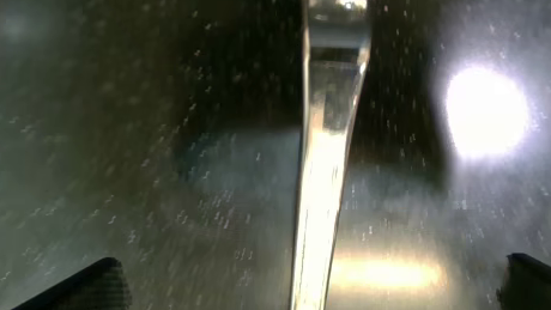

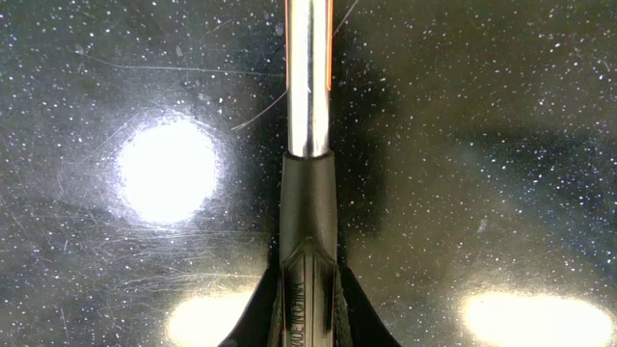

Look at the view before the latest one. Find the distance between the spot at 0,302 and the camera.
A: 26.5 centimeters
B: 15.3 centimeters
B
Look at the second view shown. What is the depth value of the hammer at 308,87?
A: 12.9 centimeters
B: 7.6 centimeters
B
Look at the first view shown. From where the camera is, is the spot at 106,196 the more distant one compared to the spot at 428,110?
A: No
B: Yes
B
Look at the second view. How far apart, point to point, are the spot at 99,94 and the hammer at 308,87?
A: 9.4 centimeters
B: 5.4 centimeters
B
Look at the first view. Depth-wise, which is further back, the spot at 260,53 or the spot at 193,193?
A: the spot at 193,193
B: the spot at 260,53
A
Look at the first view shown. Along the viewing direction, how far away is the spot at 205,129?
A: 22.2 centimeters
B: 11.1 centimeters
B
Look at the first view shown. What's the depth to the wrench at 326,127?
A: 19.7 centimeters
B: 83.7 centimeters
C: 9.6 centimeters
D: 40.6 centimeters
C
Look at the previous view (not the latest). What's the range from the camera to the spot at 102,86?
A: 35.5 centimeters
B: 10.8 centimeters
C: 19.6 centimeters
B
